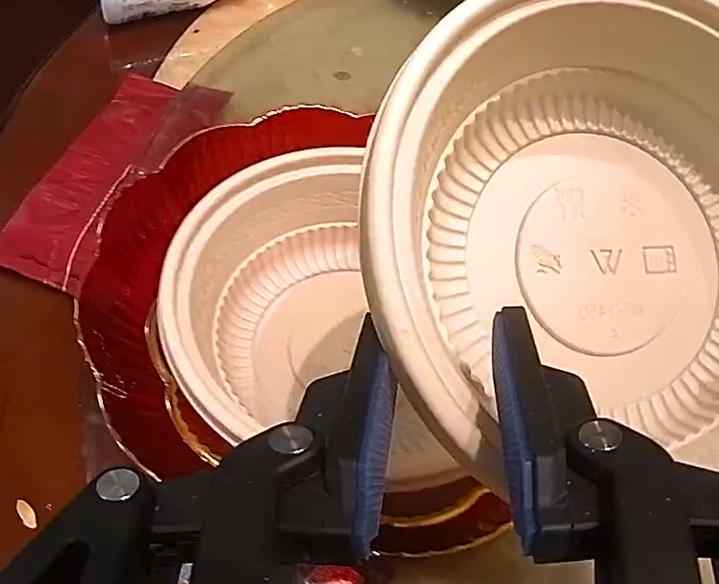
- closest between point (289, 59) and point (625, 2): point (625, 2)
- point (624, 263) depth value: 6.2 in
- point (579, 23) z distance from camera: 5.3 in
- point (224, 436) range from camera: 6.5 in
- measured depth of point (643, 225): 6.3 in
